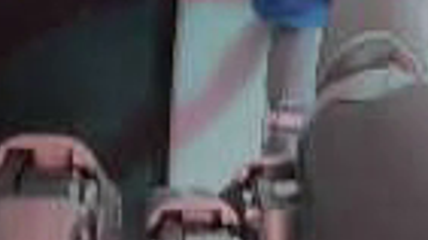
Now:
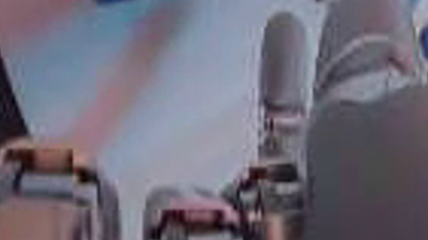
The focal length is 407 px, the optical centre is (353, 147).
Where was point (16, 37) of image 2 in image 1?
[192, 27]
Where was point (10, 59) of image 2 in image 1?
[180, 46]
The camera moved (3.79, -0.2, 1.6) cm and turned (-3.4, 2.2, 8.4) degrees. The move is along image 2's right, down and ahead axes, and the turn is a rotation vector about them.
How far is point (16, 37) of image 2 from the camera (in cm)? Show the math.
Match in image 1: (192, 27)
Lens distortion: too large to triangulate
Depth by eye ≈ 8.5 cm
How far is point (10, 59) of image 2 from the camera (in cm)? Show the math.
Match in image 1: (180, 46)
Lens distortion: too large to triangulate
Depth by eye ≈ 8.6 cm
